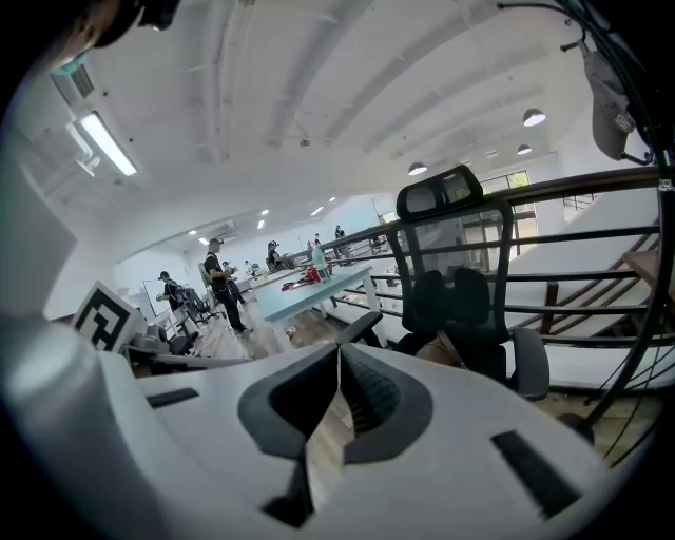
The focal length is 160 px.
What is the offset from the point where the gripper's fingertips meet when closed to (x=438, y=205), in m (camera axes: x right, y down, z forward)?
(0.403, -0.292, 0.433)

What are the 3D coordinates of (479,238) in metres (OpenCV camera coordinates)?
(0.497, -0.094, 0.442)

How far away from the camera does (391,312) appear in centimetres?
130.6

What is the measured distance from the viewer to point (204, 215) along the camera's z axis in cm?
242.4

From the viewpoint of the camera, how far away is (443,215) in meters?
0.53

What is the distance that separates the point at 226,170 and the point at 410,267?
3.63 meters

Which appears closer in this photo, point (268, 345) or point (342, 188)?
point (268, 345)

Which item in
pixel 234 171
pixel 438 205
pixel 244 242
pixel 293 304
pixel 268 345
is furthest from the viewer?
pixel 244 242

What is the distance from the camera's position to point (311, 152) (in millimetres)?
3255

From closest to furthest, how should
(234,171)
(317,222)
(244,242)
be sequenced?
(234,171), (244,242), (317,222)

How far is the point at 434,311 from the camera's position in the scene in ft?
1.99

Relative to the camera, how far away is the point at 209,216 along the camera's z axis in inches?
97.77

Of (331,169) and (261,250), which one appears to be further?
(261,250)

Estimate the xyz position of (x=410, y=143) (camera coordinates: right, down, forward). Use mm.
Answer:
(1925, -3205, 3337)

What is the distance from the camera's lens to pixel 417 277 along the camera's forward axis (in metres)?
0.65

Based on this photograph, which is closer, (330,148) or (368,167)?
(330,148)

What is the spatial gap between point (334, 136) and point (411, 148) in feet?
7.02

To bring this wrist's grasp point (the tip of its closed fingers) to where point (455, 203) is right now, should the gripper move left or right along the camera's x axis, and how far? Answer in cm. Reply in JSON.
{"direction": "right", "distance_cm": 44.3}

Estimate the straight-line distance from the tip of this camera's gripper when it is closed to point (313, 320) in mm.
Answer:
2240

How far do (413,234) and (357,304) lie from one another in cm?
122.9

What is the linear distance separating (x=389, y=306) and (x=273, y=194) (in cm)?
309.6

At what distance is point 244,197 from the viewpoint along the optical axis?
9.090 feet

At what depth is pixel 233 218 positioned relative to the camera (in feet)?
9.27

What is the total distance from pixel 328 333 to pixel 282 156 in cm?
358.0

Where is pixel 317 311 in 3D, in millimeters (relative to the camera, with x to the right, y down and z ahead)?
(-306, 719, 2408)

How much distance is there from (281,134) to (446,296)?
3.69 meters

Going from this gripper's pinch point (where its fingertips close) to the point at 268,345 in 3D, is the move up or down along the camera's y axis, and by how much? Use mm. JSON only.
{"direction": "down", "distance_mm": 990}
